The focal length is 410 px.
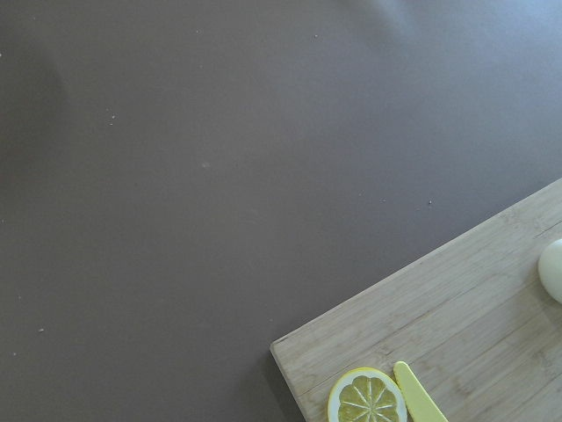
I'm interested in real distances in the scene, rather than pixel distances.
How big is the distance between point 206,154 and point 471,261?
0.250 meters

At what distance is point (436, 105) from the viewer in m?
0.430

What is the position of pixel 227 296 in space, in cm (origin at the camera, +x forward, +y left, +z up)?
(32.5, 4.3, -6.6)

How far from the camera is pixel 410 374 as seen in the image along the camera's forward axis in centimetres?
30.3

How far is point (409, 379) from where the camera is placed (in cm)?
30.2

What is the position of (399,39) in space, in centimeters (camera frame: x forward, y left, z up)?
(45.7, -13.2, 19.5)

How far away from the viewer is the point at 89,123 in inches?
14.23

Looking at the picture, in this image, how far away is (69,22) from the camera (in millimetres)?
398

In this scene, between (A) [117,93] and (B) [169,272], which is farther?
(A) [117,93]

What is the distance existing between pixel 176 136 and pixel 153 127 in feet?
0.073

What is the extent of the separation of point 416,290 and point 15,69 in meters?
0.404

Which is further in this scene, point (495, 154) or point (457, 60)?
point (457, 60)

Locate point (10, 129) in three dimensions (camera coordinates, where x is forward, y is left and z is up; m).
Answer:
(0.348, 0.232, 0.072)

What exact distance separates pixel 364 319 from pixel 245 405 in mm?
110

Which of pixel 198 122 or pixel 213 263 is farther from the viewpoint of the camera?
pixel 198 122

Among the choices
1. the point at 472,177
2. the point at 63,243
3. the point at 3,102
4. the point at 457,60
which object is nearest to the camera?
the point at 63,243

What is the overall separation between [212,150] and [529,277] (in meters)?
0.300

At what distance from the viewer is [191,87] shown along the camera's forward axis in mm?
392

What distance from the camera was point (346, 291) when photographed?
341 mm

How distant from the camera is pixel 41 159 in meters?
0.343

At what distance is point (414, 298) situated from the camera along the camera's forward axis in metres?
0.331

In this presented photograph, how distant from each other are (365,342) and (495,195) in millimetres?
205

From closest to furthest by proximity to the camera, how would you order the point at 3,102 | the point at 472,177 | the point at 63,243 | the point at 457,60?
the point at 63,243, the point at 3,102, the point at 472,177, the point at 457,60
